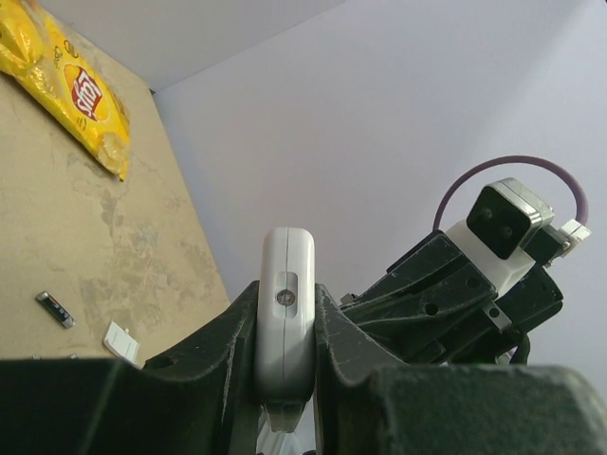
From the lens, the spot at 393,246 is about 30.2 inches away.
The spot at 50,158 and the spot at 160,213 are 8.6 inches apart.
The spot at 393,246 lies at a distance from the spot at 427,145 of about 8.8 inches.
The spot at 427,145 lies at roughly 30.2 inches from the camera.
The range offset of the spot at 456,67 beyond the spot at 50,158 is 13.5 inches.
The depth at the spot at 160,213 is 24.7 inches.
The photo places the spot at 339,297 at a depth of 30.6 inches.
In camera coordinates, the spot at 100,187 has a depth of 19.4 inches.
